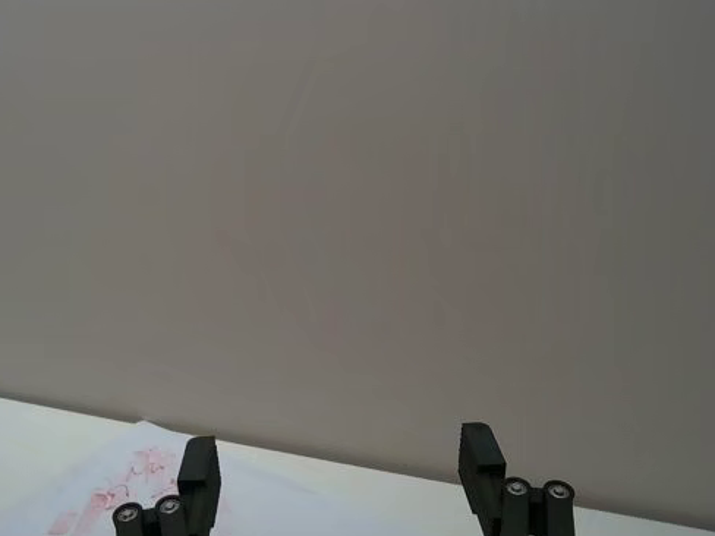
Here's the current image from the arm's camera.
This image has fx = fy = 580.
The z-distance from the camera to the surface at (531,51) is 36.0cm.
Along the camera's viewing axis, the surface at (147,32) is 39.1cm out.
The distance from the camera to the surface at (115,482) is 40.0cm.
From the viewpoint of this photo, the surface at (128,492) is 39.3cm away.
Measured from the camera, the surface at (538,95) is 36.8cm away.
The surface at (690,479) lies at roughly 42.4cm from the camera.
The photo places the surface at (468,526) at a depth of 39.4cm.
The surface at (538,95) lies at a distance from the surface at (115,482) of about 39.1cm.
